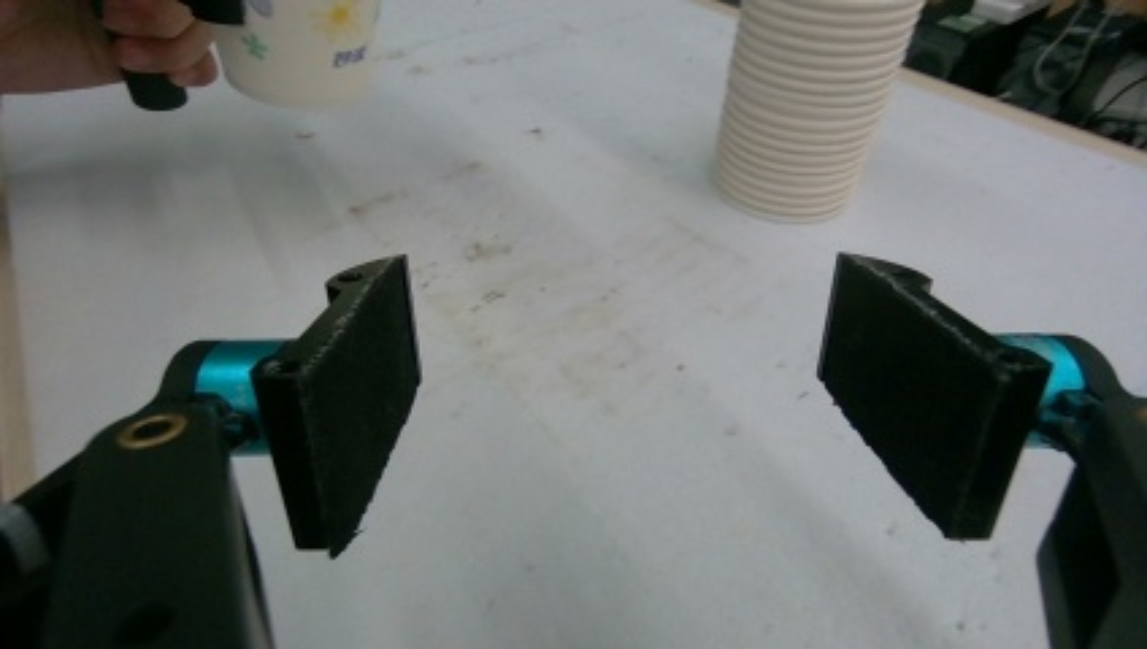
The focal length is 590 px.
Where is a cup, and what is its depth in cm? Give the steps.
Location: (296, 60)
Edges: (220, 54), (371, 54)
Size in the image = 371 - 220 = 151 px
Physical size ~ 5.2 cm
Distance from the camera = focal length * physical size / size in the image = 590 * 5.2 / 151 = 20.3 cm
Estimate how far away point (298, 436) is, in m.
0.070
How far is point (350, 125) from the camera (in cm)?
35.5
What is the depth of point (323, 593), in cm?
16.3
